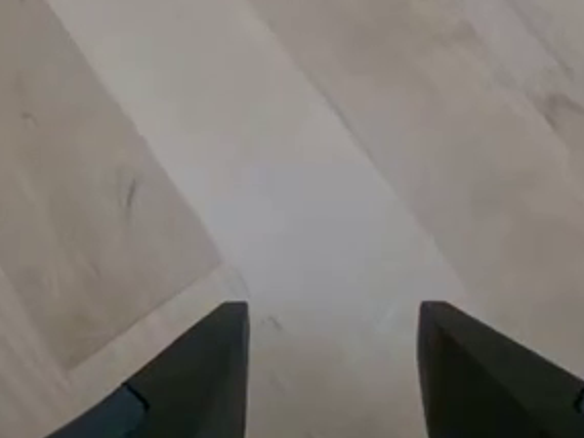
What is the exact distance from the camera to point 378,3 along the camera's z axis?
19.0cm

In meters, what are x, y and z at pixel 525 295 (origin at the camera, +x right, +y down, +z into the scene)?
(0.061, 0.020, 0.175)

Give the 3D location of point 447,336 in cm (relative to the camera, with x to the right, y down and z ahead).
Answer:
(2.1, 1.6, 9.0)

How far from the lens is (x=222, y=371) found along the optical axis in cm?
7.9

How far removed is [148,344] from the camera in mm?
165

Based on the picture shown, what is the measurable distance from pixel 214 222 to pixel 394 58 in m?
0.069

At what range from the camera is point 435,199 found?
0.587 ft

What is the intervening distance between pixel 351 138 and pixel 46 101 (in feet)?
0.272

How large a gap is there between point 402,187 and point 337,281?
31 mm

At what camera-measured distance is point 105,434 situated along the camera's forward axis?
0.063m

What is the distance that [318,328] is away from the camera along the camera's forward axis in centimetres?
16.9

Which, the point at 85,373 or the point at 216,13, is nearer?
the point at 85,373

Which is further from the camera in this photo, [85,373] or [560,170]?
[560,170]

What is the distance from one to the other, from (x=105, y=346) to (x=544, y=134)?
0.428 feet

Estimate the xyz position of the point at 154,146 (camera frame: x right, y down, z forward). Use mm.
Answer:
(-37, -19, 176)

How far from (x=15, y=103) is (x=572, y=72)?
0.155 meters

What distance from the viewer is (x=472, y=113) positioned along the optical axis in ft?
0.607

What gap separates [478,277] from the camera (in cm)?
17.5

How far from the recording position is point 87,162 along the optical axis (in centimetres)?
17.3

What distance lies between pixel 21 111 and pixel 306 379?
0.338 feet
